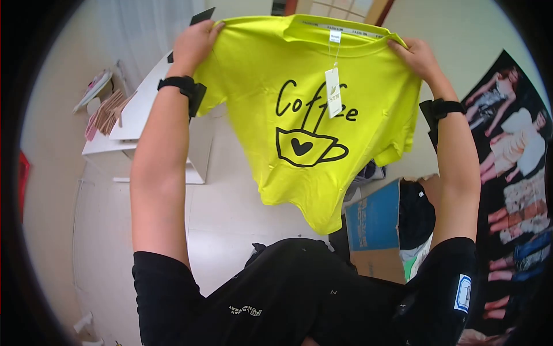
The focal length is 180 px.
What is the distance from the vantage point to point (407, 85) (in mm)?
276

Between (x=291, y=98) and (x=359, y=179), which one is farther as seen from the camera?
(x=359, y=179)

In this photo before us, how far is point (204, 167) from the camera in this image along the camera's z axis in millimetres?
1393

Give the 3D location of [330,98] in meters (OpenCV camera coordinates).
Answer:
(0.086, -0.162, 0.329)

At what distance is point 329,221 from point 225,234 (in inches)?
41.49

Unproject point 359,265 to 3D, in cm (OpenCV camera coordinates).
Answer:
(39.7, 48.6, 85.7)

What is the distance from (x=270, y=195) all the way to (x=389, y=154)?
0.433m

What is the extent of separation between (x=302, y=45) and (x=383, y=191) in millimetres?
708

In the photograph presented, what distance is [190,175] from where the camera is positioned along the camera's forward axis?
118.3 centimetres

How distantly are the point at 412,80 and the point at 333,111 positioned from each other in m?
0.199

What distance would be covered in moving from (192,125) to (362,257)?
164.2 centimetres

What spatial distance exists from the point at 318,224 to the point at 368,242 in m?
0.379

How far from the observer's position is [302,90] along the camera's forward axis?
369 millimetres

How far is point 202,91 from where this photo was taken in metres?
0.292

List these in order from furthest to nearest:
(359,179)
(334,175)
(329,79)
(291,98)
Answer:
(359,179), (334,175), (291,98), (329,79)

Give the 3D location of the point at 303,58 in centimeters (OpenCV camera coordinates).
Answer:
(2.9, -23.8, 29.4)

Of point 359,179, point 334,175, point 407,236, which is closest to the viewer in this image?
point 334,175

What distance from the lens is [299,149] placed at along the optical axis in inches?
20.00

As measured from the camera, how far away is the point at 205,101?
15.10 inches

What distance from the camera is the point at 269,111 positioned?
0.438m

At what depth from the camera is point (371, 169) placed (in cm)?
131.1
